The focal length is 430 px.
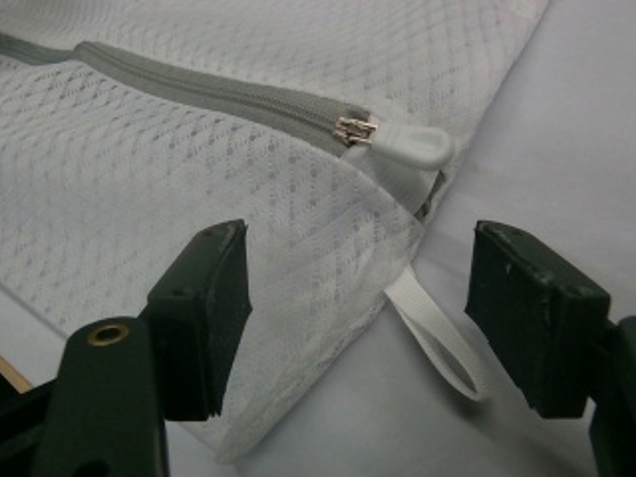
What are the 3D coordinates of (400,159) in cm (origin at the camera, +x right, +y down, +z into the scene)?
(2.1, -2.0, 11.0)

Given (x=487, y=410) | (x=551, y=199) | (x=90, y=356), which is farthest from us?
(x=551, y=199)

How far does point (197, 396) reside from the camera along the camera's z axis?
0.231ft

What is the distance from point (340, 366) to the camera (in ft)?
0.362

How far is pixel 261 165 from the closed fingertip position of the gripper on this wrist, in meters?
0.044

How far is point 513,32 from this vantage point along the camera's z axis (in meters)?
0.145

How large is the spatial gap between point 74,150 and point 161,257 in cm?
6.7

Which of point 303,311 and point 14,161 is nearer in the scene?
point 303,311

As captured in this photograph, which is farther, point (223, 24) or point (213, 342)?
point (223, 24)

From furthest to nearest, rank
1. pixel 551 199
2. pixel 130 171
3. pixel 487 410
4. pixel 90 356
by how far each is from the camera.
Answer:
pixel 130 171 → pixel 551 199 → pixel 487 410 → pixel 90 356

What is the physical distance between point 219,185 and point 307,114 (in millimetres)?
35

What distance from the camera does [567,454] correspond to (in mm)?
88

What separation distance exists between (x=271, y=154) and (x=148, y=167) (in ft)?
0.158

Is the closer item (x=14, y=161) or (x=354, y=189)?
(x=354, y=189)

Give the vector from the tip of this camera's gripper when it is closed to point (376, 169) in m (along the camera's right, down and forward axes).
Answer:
(0.003, -0.026, 0.010)

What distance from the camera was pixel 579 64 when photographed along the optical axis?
137 mm

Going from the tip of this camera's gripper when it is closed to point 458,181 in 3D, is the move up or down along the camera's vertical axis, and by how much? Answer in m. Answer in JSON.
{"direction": "up", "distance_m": 0.023}

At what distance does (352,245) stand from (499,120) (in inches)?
2.73

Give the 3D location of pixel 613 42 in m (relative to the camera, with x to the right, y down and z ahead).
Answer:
(0.097, -0.065, 0.138)

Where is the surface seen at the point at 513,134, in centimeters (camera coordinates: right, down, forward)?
(6.0, -3.2, 13.0)

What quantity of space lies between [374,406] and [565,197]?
0.076m

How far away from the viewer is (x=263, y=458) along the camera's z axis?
106mm

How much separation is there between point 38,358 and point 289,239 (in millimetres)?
91

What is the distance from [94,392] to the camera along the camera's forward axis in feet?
0.180

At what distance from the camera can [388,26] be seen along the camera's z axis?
160mm

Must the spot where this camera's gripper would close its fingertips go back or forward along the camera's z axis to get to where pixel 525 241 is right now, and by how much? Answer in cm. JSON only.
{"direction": "back", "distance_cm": 3.3}

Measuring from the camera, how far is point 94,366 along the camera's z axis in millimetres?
59
